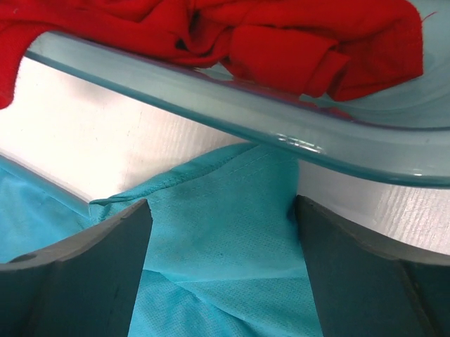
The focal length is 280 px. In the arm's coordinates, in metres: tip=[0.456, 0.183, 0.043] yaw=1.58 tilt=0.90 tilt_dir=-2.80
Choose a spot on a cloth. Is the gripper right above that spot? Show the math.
Cloth: at (349, 49)
Where the gripper would land: (231, 200)
Error right in the image ≈ 0.062 m
Error up in the image ≈ 0.077 m
Image right, in the arm's axes = (cos(yaw), sin(yaw)) = (cos(1.58), sin(1.58)) = (-0.009, 1.000)
Image up, in the arm's axes = (-sin(yaw), cos(yaw)) = (-1.000, -0.009)
Move = error right × image right + error up × image up = 0.062 × (-0.009, 1.000) + 0.077 × (-1.000, -0.009) = (-0.078, 0.061) m
Target = tip + move = (0.456, 0.183) + (-0.078, 0.061) = (0.378, 0.244) m
Distance to move = √((-0.078)² + 0.061²) = 0.099 m
Lined up (within 0.02 m)? 0.099 ≥ 0.02, so no
